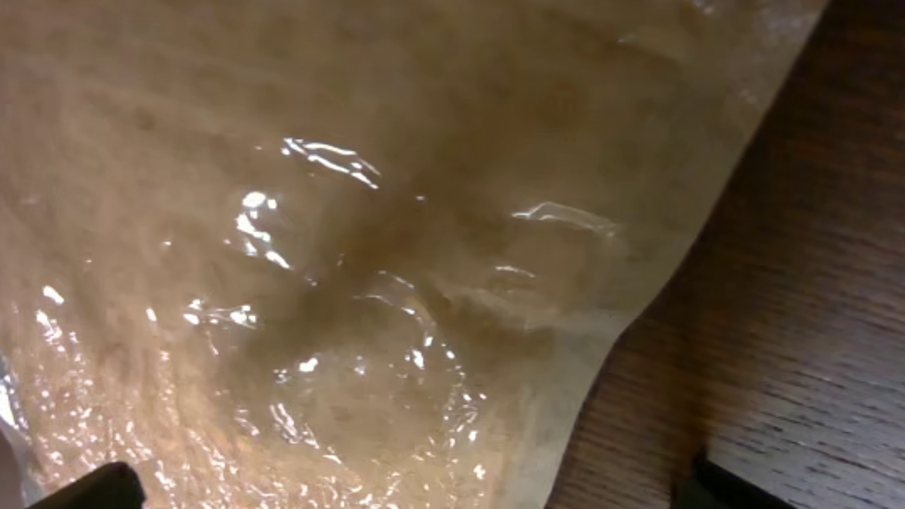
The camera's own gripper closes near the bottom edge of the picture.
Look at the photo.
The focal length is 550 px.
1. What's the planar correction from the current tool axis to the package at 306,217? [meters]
left: 0.020 m and up: 0.044 m
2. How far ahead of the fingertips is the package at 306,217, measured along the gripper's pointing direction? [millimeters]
17 mm
